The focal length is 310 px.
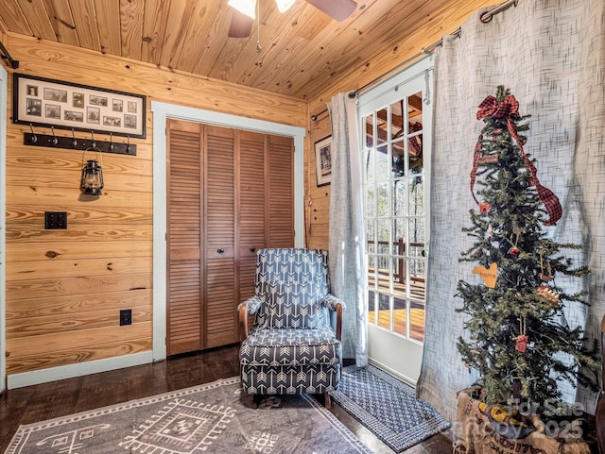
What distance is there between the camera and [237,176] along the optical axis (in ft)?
10.1

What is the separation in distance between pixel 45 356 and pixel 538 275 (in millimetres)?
3183

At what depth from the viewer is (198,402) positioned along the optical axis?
6.66ft

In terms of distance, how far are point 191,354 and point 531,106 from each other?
10.1 feet

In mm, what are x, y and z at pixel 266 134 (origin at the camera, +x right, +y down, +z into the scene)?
(-383, -976, 3250)

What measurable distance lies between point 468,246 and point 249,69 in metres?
2.35

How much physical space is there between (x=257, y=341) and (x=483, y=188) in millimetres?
1624

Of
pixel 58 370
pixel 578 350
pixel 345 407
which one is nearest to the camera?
pixel 578 350

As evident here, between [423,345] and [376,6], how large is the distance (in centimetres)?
226

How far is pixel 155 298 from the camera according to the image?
2691 millimetres

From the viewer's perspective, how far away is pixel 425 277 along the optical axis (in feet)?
6.66

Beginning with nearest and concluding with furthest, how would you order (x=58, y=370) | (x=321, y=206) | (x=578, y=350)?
(x=578, y=350) → (x=58, y=370) → (x=321, y=206)

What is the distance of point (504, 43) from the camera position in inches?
62.6

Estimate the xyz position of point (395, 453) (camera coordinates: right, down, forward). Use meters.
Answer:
(0.47, 1.15, 1.57)

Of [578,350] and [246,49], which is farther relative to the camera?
[246,49]

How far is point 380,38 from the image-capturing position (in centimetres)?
235

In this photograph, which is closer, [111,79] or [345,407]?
[345,407]

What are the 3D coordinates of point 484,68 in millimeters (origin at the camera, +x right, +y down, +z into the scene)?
(980, -855, 1661)

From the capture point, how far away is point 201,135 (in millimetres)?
2926

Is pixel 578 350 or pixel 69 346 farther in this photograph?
pixel 69 346

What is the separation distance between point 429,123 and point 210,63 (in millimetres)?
1913

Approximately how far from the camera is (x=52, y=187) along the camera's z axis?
7.77 ft

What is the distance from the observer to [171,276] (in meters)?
2.78
